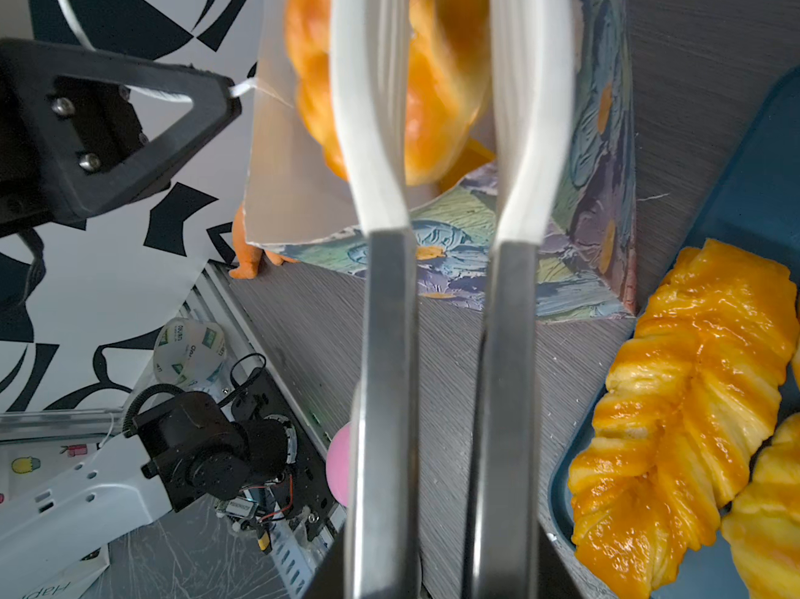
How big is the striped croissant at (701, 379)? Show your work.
True size ≈ 21.9 cm
Edge pixels: (600, 578), (763, 259)
Size in pixels = √((763 - 600)² + (578 - 259)²) = 358 px
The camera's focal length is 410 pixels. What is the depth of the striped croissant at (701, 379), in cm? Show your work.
Depth = focal length · true size / size in pixels = 410 · 21.9 / 358 = 25.1 cm
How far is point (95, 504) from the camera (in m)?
0.316
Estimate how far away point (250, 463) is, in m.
0.406
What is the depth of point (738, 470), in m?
0.245
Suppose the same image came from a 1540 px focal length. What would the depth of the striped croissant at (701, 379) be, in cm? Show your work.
Depth = focal length · true size / size in pixels = 1540 · 21.9 / 358 = 94.2 cm
